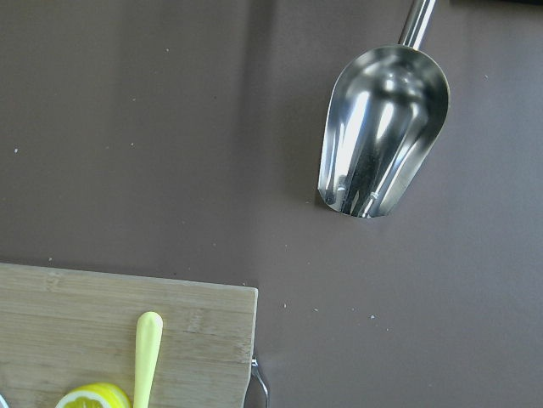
### Work out how far the metal scoop seen at (381, 132) is from the camera's viewpoint. Answer in a sentence.
The metal scoop seen at (381, 132) lies at roughly 13.3 in from the camera.

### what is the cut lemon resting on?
a wooden cutting board

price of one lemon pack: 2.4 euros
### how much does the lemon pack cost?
2.4 euros

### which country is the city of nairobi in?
kenya

### need distance pixel (55, 293) to the metal scoop seen at (381, 132)
Answer in a sentence.
The estimated distance from the metal scoop seen at (381, 132) to pixel (55, 293) is 12.8 in.

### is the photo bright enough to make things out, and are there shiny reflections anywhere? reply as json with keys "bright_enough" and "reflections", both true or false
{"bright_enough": true, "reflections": true}

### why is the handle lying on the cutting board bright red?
it isn't red, it's a pale yellow-green.

